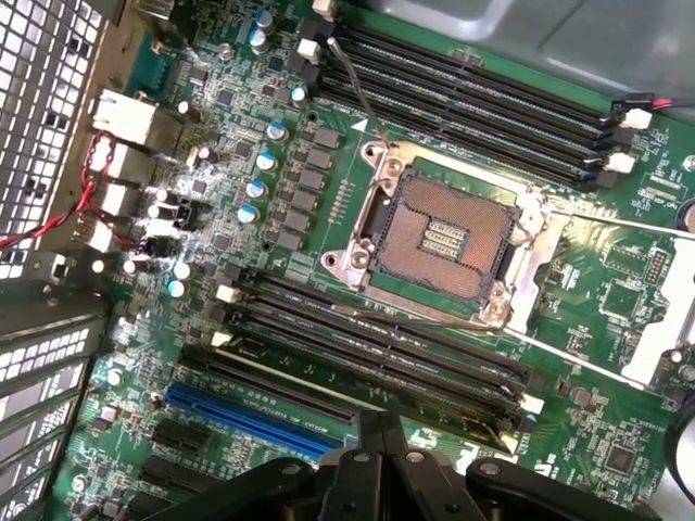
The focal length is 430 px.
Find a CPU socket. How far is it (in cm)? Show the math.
Location: (440, 232)
Endpoints: (387, 218), (501, 260)
Size in the image = sqrt((501 - 387)^2 + (260 - 218)^2) = 121 px
True size ≈ 5.9 cm
Distance = focal length * true size / size in the image = 430 * 5.9 / 121 = 21.0 cm
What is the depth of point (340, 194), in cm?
20.9
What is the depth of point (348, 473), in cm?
9.6
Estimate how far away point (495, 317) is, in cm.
20.4
